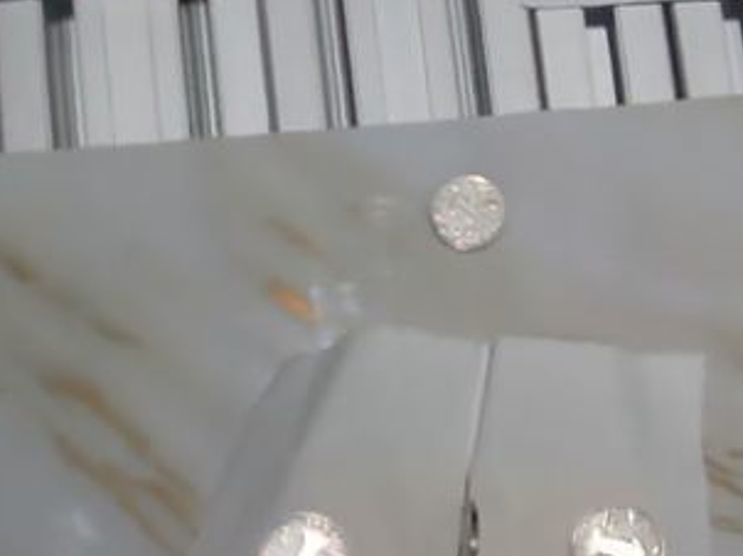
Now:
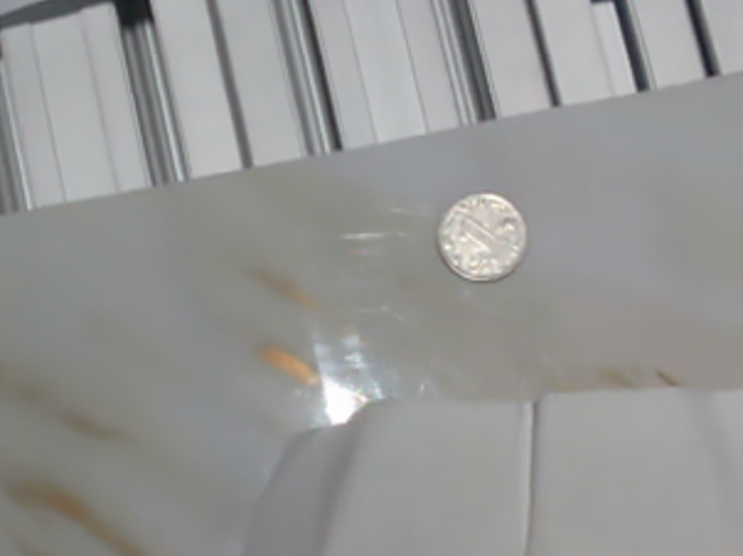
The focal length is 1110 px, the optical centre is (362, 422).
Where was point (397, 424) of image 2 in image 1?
[375, 348]
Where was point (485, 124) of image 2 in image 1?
[483, 118]
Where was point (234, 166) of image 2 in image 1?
[263, 130]
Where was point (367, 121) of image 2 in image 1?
[381, 105]
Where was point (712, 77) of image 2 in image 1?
[681, 100]
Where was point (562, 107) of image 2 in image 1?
[549, 111]
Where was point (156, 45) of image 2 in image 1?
[207, 21]
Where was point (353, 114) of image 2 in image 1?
[369, 97]
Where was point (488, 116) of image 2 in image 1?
[486, 112]
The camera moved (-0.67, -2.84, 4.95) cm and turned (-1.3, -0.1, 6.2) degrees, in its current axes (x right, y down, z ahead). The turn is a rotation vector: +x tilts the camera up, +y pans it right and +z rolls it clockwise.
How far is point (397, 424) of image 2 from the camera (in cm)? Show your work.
Same point in image 1: (375, 348)
Lens distortion: small
Without the rotation = (375, 348) rotated by (1.3, 0.1, -6.2) degrees = (368, 322)
Parallax in y = 322 - 424 = -102 px
Pixels from centre = 322 - 422 = -100 px
Depth = (focal length * move down - pixels from centre * move ahead) / parallax = (1110 * (-2.84) - (-100) * 4.95) / (-102) = (-3152.4 - (-495)) / (-102) = -2657.4 / (-102) = 26.1 cm
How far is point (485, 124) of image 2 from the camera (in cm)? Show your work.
Same point in image 1: (483, 118)
Lens distortion: small
Without the rotation = (483, 118) rotated by (1.3, 0.1, -6.2) degrees = (451, 79)
Parallax in y = 79 - 124 = -45 px
Pixels from centre = 79 - 422 = -343 px
Depth = (focal length * move down - pixels from centre * move ahead) / parallax = (1110 * (-2.84) - (-343) * 4.95) / (-45) = (-3152.4 - (-1697.85)) / (-45) = -1454.55 / (-45) = 32.3 cm
